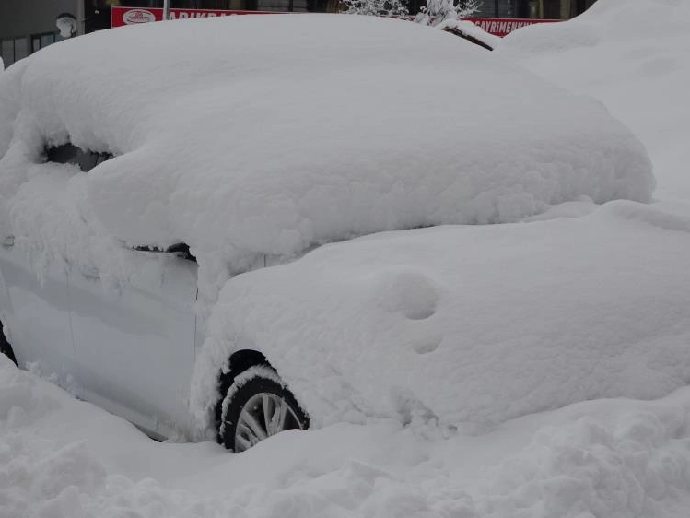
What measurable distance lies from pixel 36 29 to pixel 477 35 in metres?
16.7

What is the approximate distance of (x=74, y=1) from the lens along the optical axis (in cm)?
2697

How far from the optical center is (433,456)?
2945mm

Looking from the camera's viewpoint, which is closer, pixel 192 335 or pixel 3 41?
pixel 192 335

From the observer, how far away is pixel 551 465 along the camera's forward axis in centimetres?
267

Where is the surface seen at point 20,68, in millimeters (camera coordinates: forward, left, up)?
(5547, 1769, 1038)

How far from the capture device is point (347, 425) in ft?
10.5

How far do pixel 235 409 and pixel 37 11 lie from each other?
27769 mm

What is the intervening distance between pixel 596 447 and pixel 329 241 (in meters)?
1.44

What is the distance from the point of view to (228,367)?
12.4ft

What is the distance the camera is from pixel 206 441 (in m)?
3.93

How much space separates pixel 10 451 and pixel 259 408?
871 millimetres

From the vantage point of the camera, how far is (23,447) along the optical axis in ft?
11.0

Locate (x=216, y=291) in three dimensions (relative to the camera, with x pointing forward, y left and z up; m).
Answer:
(3.83, 0.48, -0.12)

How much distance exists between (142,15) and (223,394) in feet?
69.2

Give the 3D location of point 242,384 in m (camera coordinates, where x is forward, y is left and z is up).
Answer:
(3.68, 0.37, -0.45)

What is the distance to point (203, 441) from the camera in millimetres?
3957

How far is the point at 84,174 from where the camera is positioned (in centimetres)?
480

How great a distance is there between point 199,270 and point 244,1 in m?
26.9
